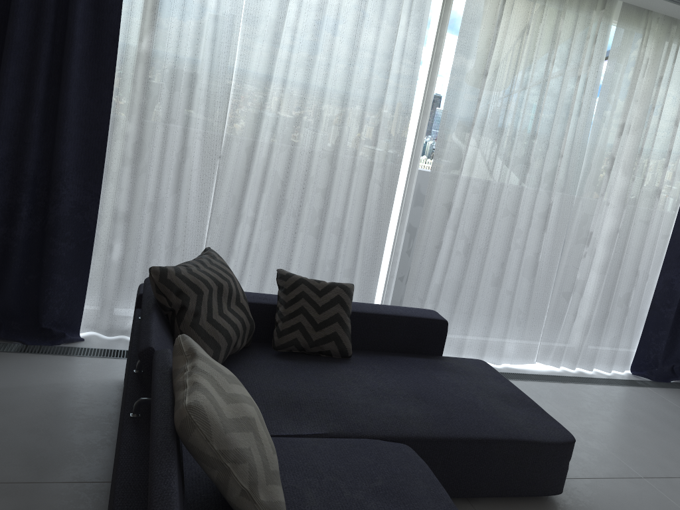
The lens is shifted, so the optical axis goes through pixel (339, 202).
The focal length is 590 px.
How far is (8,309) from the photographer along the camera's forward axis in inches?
123

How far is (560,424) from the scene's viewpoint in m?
2.66

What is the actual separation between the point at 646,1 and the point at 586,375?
2.58 meters

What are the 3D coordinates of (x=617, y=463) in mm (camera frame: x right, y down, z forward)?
(1430, 1340, 3018)

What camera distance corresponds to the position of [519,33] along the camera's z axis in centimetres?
367

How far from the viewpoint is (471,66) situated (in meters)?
3.68

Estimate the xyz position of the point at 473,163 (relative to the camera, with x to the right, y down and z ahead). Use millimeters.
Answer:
(849, -253, 3741)

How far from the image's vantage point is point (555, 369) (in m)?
4.24

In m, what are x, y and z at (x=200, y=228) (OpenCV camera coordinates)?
(-0.80, 0.15, 3.38)

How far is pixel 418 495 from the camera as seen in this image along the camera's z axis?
1888 millimetres

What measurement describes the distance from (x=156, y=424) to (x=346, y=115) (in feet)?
7.65

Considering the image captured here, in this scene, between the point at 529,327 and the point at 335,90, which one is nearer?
the point at 335,90

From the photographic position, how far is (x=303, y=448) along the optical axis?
2019 mm

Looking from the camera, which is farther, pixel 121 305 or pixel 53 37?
pixel 121 305

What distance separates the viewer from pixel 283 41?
337 centimetres

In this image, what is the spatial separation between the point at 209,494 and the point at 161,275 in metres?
0.89

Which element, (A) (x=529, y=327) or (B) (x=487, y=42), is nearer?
(B) (x=487, y=42)

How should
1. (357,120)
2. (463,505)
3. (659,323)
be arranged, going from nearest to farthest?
(463,505)
(357,120)
(659,323)

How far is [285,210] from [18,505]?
1.98 meters

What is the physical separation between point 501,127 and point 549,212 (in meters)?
0.69

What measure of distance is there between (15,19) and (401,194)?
2352 millimetres

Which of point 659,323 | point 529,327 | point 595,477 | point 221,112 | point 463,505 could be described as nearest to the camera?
point 463,505

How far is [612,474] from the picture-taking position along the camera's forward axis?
2890 millimetres
